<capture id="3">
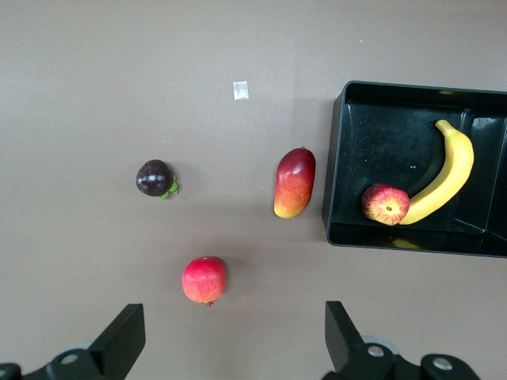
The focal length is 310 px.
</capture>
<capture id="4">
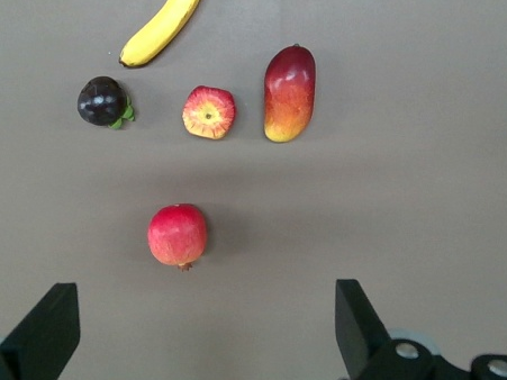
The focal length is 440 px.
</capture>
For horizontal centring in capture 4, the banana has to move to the right.
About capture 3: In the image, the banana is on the right.
